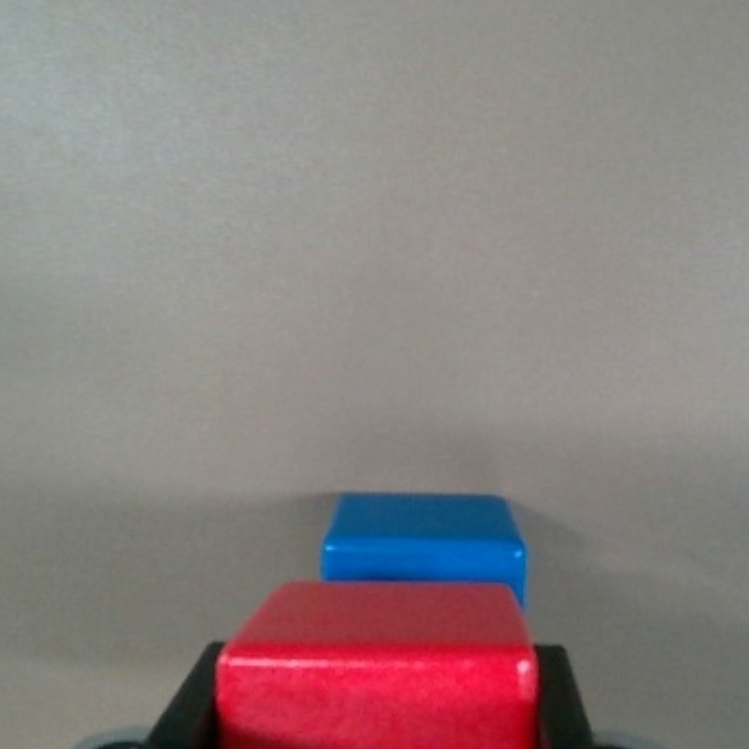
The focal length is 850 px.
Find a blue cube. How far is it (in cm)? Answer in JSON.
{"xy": [386, 535], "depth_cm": 20.7}
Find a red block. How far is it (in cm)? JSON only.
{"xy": [377, 699], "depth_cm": 13.4}
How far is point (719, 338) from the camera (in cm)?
25.0
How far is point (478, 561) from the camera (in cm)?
20.2
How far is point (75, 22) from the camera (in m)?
0.234
